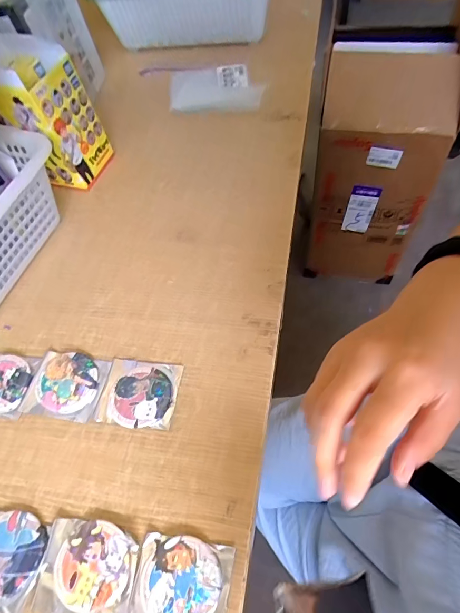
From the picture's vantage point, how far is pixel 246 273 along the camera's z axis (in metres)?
0.441

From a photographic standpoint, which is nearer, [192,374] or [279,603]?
[279,603]

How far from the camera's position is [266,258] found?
45.0 centimetres

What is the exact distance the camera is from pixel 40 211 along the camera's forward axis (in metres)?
0.473

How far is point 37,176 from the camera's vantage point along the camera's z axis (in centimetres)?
44.8

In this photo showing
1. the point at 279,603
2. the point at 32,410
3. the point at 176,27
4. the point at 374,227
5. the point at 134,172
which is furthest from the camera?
the point at 374,227

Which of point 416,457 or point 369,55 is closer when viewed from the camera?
point 416,457

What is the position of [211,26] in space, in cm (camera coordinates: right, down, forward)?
(-3.2, -52.8, 72.8)

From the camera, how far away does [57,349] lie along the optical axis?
41.2cm

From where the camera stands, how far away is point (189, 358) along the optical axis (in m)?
0.387

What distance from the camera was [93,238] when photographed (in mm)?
508

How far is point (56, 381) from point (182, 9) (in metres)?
0.699

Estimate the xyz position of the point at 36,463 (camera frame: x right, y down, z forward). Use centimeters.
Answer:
(-18.7, 15.3, 34.7)

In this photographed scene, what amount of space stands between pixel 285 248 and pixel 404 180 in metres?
0.641

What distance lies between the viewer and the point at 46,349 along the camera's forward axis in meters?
0.414

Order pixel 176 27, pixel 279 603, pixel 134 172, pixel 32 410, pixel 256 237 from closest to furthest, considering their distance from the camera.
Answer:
pixel 279 603, pixel 32 410, pixel 256 237, pixel 134 172, pixel 176 27

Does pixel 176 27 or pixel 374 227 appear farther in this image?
pixel 374 227

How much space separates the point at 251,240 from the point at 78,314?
0.232 meters

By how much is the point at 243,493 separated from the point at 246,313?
188 millimetres

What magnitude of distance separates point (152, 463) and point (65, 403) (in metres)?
0.113

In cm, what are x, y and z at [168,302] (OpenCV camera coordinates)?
(-7.2, -0.4, 43.0)

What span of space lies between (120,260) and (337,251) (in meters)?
0.854

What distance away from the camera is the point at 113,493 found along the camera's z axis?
1.053ft
